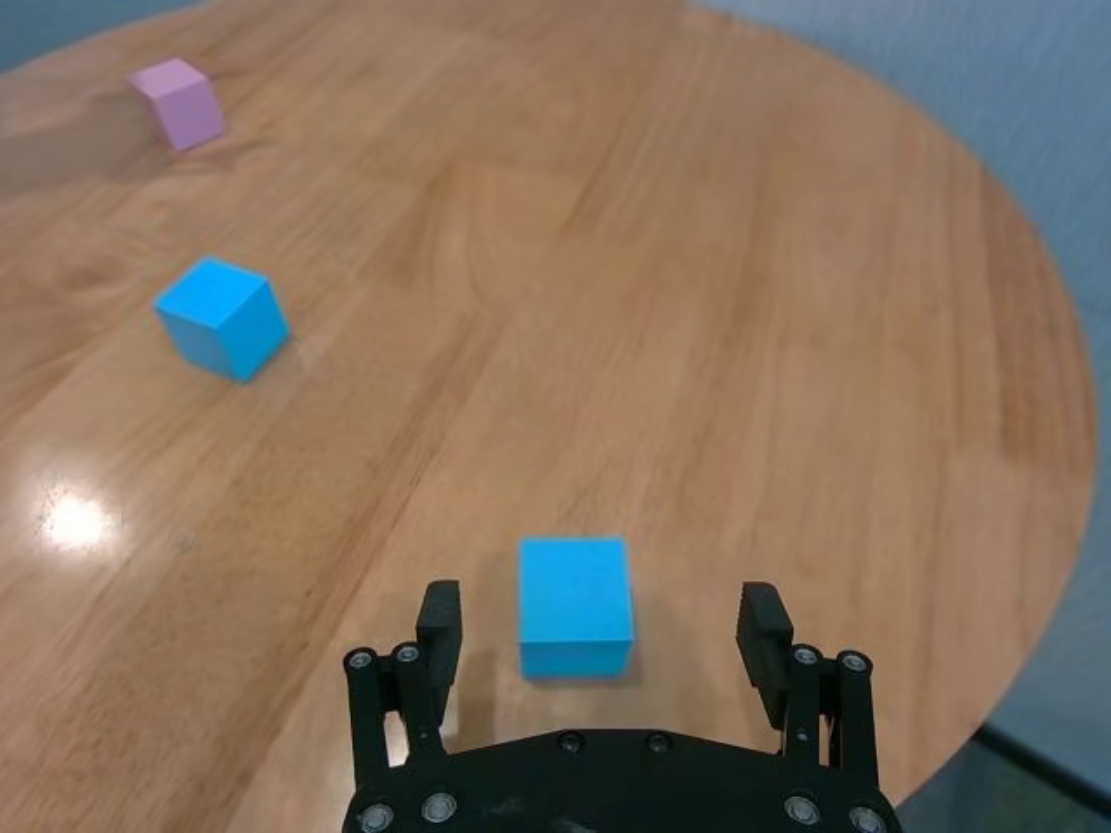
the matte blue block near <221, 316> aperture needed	4 centimeters.
